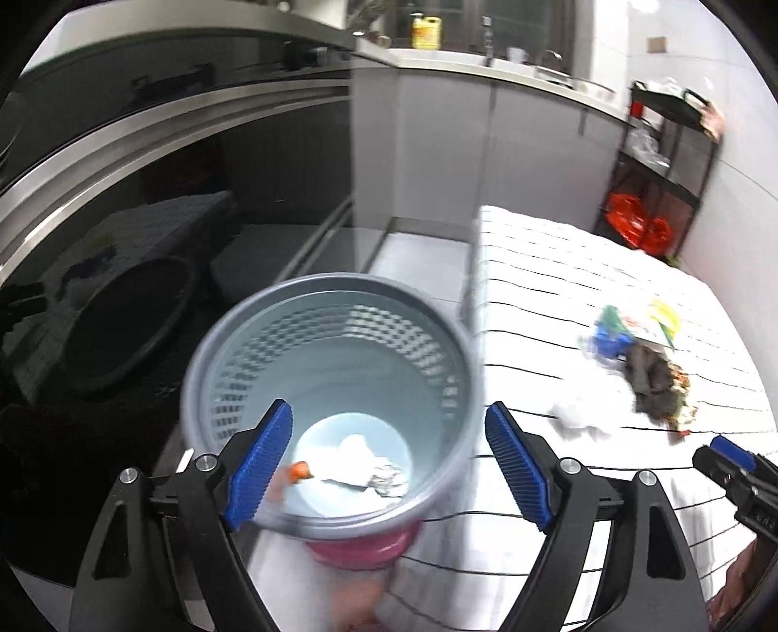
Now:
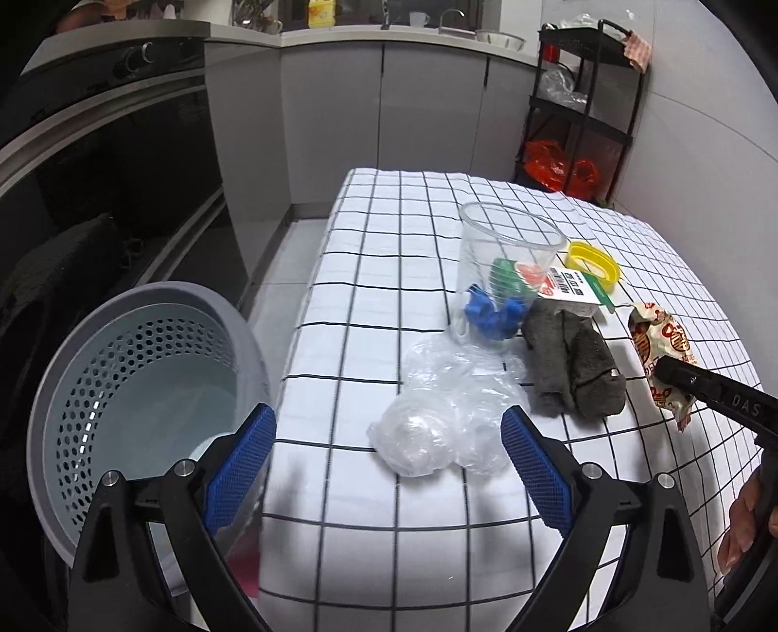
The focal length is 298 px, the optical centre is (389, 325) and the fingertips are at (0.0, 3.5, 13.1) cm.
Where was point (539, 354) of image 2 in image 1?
[635, 370]
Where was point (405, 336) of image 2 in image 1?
[555, 348]
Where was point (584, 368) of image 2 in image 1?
[658, 383]
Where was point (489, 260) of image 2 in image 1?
[601, 305]
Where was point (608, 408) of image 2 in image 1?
[670, 408]
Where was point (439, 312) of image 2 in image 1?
[573, 336]
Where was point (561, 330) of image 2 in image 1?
[645, 358]
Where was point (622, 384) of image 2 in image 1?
[678, 394]
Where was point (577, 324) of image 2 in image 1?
[655, 356]
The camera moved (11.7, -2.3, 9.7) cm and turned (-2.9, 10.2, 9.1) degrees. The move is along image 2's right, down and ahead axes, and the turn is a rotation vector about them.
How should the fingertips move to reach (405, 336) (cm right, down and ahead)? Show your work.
In image 1: (555, 348)
Lens distortion: too large to triangulate
Depth by eye ≈ 22.2 cm
Right of the camera = (x - centre x) · depth / focal length = (405 - 389) · 22.2 / 298 = 1.2 cm
Down from the camera = (y - centre y) · depth / focal length = (336 - 325) · 22.2 / 298 = 0.8 cm
Offset = (right, down, depth) - fingertips = (1.2, 0.8, 22.2) - (0.0, 3.5, 13.1) = (1.2, -2.7, 9.1) cm
Between the fingers? no
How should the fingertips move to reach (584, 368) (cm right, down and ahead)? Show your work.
In image 1: (658, 383)
Lens distortion: noticeable, but triangulation still works here
Corrected for the turn = (658, 383) rotated by (2.9, -10.2, -9.1) degrees = (577, 328)
Shift in y = 328 - 368 = -40 px
Pixels from centre = 328 - 325 = 3 px
Depth = (focal length · move down - pixels from centre · move ahead) / shift = (298 · (-2.3) - 3 · 9.7) / (-40) = (-685.4 - 29.1) / (-40) = -714.5 / (-40) = 17.9 cm
Right of the camera ≈ 14.0 cm
Down from the camera ≈ 3.1 cm
Offset = (right, down, depth) - fingertips = (14.0, 3.1, 17.9) - (0.0, 3.5, 13.1) = (14.0, -0.4, 4.8) cm
Between the fingers? no
